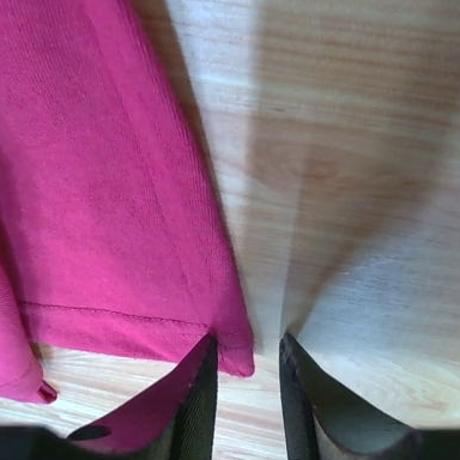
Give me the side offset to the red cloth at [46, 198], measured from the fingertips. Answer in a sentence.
For the fingers to line up with the red cloth at [46, 198], the hand should shift 5.1 cm left.
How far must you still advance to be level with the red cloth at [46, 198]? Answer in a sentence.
For the fingertips to be even with the red cloth at [46, 198], the arm must advance 1.0 cm.
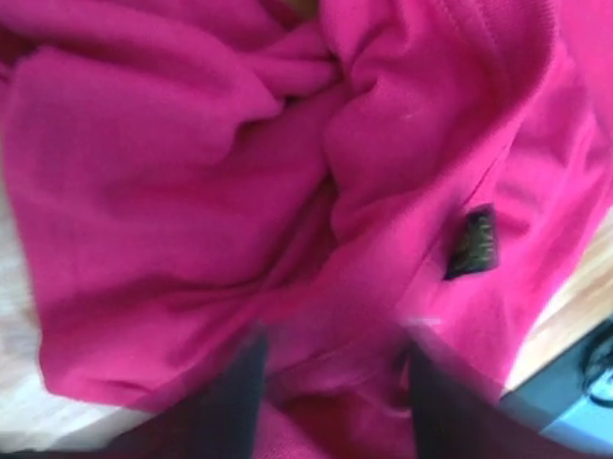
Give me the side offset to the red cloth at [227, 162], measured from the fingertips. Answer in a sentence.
For the fingers to line up with the red cloth at [227, 162], the hand should shift 2.8 cm left.
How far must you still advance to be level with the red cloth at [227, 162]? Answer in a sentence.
For the fingertips to be even with the red cloth at [227, 162], the arm must advance 3.3 cm.
